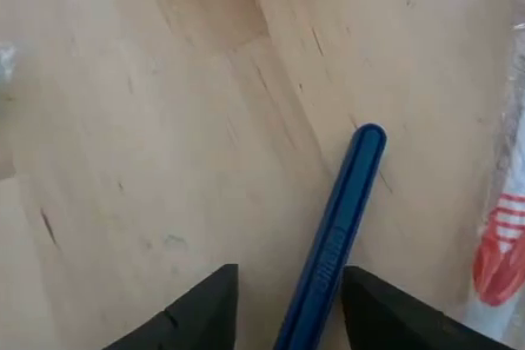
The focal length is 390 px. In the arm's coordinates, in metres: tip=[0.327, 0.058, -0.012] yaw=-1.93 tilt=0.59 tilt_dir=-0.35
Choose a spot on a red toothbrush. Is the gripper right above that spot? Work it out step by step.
Red toothbrush: at (524, 202)
Going straight down, the gripper lands at: (299, 280)
Error right in the image ≈ 0.066 m
Error up in the image ≈ 0.023 m
Image right, in the arm's axes = (cos(yaw), sin(yaw)) = (cos(-1.93), sin(-1.93)) = (-0.352, -0.936)
Image up, in the arm's axes = (-sin(yaw), cos(yaw)) = (0.936, -0.352)
Move = error right * image right + error up * image up = 0.066 * (-0.352, -0.936) + 0.023 * (0.936, -0.352) = (-0.002, -0.070) m
New position = tip + move = (0.327, 0.058) + (-0.002, -0.070) = (0.325, -0.012) m
Distance to move = sqrt((-0.002)^2 + (-0.070)^2) = 0.070 m
Lined up (within 0.02 m)? 0.070 >= 0.02, so no
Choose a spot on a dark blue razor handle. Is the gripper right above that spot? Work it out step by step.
Dark blue razor handle: at (330, 246)
Going straight down, the gripper lands at: (299, 280)
Error right in the image ≈ 0.009 m
Error up in the image ≈ 0.009 m
Image right, in the arm's axes = (cos(yaw), sin(yaw)) = (cos(-1.93), sin(-1.93)) = (-0.352, -0.936)
Image up, in the arm's axes = (-sin(yaw), cos(yaw)) = (0.936, -0.352)
Move = error right * image right + error up * image up = 0.009 * (-0.352, -0.936) + 0.009 * (0.936, -0.352) = (0.005, -0.012) m
New position = tip + move = (0.327, 0.058) + (0.005, -0.012) = (0.332, 0.046) m
Distance to move = sqrt(0.005^2 + (-0.012)^2) = 0.013 m
Lined up (within 0.02 m)? 0.013 < 0.02, so yes
